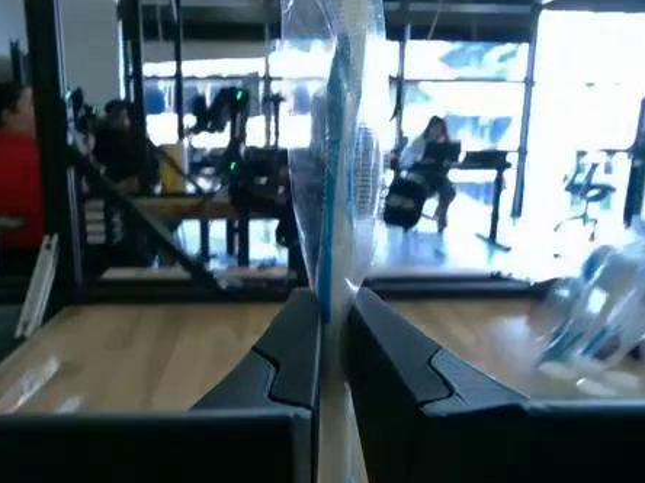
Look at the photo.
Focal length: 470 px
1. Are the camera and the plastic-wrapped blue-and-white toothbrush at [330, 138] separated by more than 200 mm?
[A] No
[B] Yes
[A] No
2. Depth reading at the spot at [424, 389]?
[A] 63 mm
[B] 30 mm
[A] 63 mm
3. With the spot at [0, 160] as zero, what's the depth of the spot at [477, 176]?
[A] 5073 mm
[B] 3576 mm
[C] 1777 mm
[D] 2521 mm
[D] 2521 mm
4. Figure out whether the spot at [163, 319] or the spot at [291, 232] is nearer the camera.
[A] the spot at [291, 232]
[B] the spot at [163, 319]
[B] the spot at [163, 319]
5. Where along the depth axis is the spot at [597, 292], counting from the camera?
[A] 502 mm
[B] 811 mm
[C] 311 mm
[C] 311 mm
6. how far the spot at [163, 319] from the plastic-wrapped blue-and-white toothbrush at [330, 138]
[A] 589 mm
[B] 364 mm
[A] 589 mm
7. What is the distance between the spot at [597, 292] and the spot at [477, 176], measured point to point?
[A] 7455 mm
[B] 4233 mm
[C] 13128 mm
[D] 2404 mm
[B] 4233 mm
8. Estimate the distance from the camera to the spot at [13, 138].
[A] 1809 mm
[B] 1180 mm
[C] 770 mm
[A] 1809 mm
